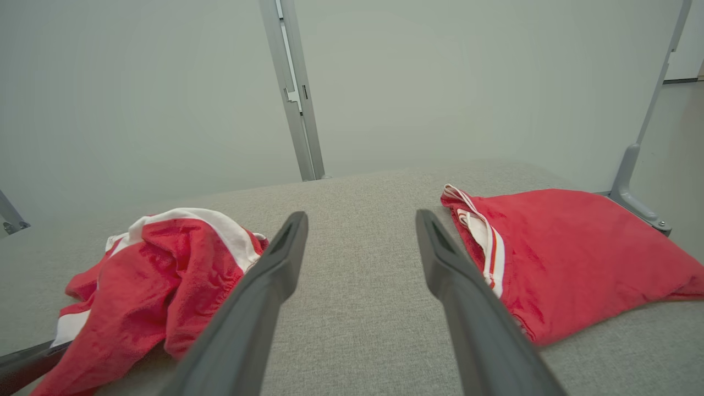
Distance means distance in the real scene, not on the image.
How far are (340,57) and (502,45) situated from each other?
13.38 inches

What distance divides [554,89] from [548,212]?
17.93 inches

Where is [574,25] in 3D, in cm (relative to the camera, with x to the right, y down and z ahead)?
(46.2, -35.5, 53.3)

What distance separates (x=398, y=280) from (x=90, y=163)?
2.864 ft

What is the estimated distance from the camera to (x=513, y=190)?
38.9cm

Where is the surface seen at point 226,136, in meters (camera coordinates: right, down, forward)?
(-0.297, -0.147, 0.645)

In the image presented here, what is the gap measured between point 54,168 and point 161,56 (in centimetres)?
48.2

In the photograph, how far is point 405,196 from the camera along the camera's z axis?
0.401 metres

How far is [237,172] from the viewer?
689mm

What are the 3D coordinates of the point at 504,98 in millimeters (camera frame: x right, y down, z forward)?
(348, -224, 603)

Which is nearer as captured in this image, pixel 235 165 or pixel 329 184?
pixel 329 184

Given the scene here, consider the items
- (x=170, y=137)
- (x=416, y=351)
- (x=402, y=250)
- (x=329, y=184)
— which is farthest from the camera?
(x=170, y=137)

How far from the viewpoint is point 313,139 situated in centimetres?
64.9

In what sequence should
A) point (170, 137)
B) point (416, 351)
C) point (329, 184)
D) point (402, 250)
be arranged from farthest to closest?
point (170, 137) > point (329, 184) > point (402, 250) > point (416, 351)

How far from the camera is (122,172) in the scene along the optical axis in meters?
0.704

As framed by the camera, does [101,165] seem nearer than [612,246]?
No

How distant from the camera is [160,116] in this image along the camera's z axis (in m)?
0.629

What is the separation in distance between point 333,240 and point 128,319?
198 mm

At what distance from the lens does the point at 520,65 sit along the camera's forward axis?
0.571m

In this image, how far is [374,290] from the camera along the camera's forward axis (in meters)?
0.258

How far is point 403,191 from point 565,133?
1.701 feet

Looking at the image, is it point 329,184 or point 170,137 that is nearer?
point 329,184

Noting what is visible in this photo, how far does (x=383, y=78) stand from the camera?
22.88 inches
